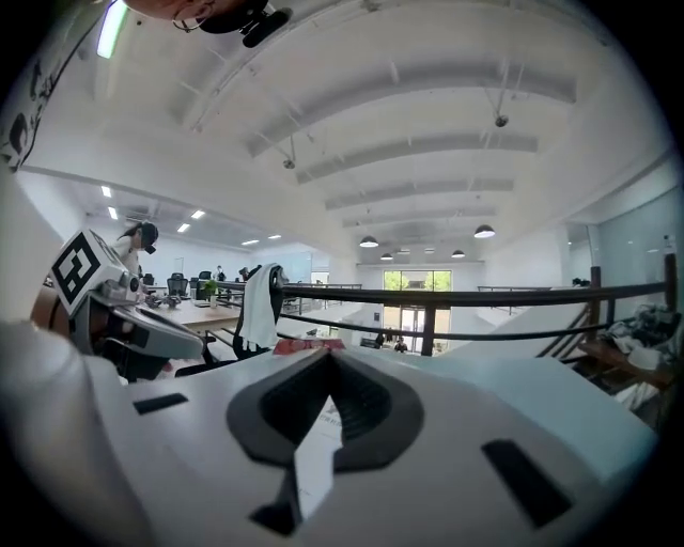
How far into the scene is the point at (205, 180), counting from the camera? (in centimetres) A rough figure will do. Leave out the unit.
219
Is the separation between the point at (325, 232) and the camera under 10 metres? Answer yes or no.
Yes
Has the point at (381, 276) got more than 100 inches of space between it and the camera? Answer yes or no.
Yes
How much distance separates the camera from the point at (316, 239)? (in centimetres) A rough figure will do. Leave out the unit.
499
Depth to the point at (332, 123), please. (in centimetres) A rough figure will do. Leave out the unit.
229
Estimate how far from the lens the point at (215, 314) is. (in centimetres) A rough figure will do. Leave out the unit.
118
